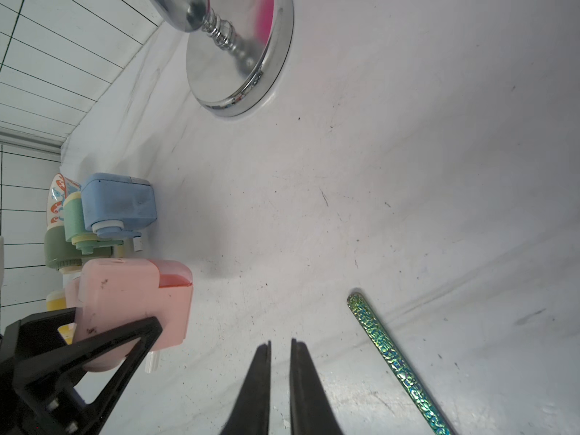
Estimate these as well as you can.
Let me know the depth of the surface at (336, 298). (in cm) Digits only. 21.3
How much depth separates the pink pencil sharpener near (131, 301) from the blue sharpener near (117, 203), in cm? Digits only. 13.0
From this vantage point, how far off is the surface at (64, 260), in cm? Digits only. 38.0
nearer the camera? the surface at (131, 350) or the surface at (33, 209) surface at (131, 350)
Check: the surface at (156, 340) nearer than 8.4 cm to camera? Reply YES or NO. NO
Please report the distance between the lens and the surface at (257, 212). (in cm) Digits only. 26.4
